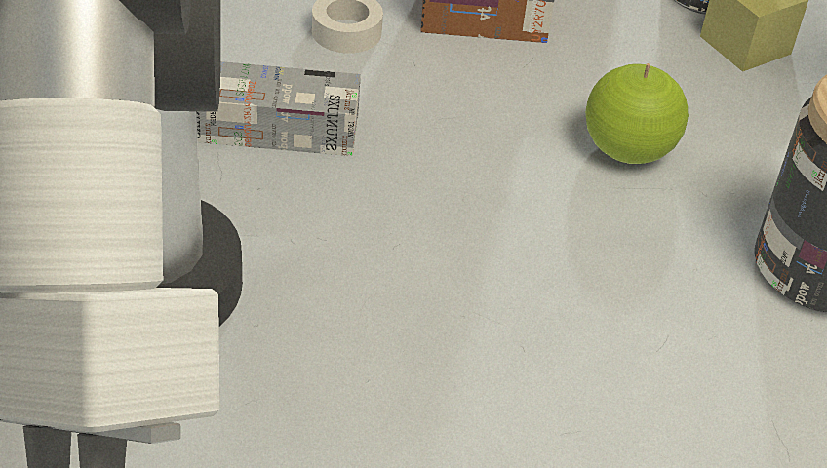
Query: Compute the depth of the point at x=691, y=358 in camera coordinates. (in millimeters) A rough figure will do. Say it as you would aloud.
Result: eight hundred twenty-one millimetres
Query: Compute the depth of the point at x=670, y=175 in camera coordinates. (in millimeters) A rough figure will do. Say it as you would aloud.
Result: nine hundred forty millimetres
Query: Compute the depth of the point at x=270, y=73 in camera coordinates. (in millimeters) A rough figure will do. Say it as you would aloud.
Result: nine hundred thirty millimetres
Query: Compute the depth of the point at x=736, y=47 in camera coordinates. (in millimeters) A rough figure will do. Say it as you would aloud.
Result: one thousand twenty-nine millimetres
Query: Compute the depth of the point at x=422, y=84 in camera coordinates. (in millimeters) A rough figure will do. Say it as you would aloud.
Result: nine hundred ninety-four millimetres
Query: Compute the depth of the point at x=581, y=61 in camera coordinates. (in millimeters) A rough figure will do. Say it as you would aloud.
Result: one thousand twenty-seven millimetres
